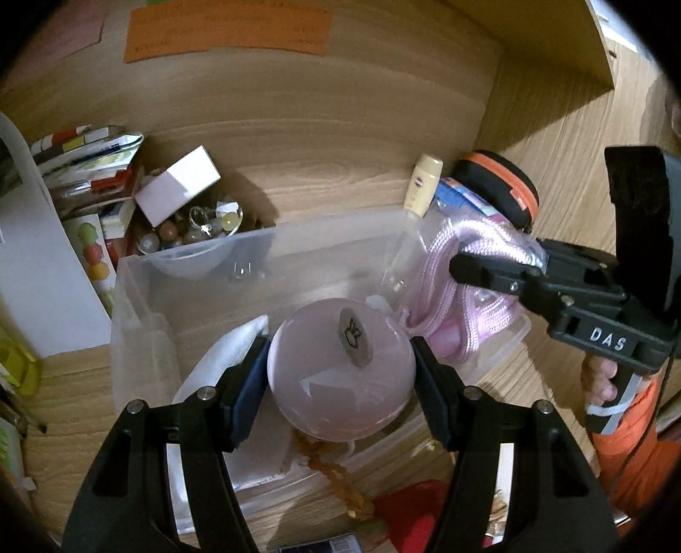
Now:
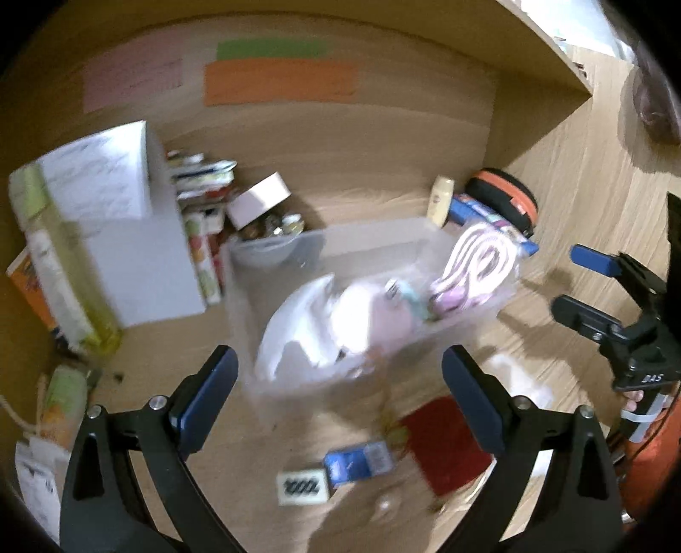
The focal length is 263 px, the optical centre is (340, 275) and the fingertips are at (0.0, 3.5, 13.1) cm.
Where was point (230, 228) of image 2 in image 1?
[144, 225]
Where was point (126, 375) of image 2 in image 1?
[50, 424]
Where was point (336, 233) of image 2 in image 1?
[285, 230]
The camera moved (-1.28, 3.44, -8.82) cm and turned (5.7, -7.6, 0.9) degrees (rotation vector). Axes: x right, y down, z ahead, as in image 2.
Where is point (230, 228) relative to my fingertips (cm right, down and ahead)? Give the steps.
In image 1: (144, 225)
Lens distortion: too large to triangulate
Depth ≈ 28.5 cm
Right of the camera ≈ -13.0 cm
Down from the camera ≈ -5.6 cm
From the fingertips = (right, down, depth) − fingertips = (-13.0, -5.6, 28.5) − (0.0, 3.5, 13.1) = (-13.0, -9.1, 15.4) cm
Between the fingers? no
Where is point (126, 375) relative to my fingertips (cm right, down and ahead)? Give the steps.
In image 1: (50, 424)
Lens distortion: too large to triangulate
Depth ≈ 18.4 cm
Right of the camera ≈ -21.7 cm
Down from the camera ≈ 10.1 cm
From the fingertips = (right, down, depth) − fingertips = (-21.7, 10.1, 18.4) − (0.0, 3.5, 13.1) = (-21.7, 6.6, 5.3) cm
Between the fingers? no
